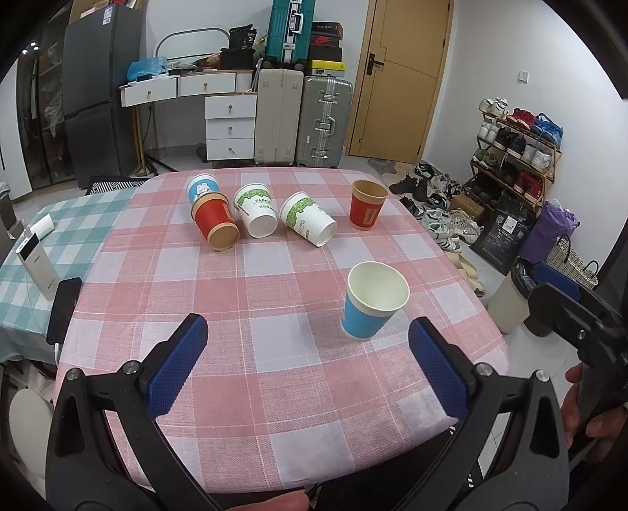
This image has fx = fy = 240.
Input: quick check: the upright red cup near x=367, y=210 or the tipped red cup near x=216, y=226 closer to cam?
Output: The tipped red cup, by the look of it.
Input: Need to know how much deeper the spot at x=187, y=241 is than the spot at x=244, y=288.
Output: Close to 0.059 m.
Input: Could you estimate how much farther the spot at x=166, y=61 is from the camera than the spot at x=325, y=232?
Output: My estimate is 0.845 m.
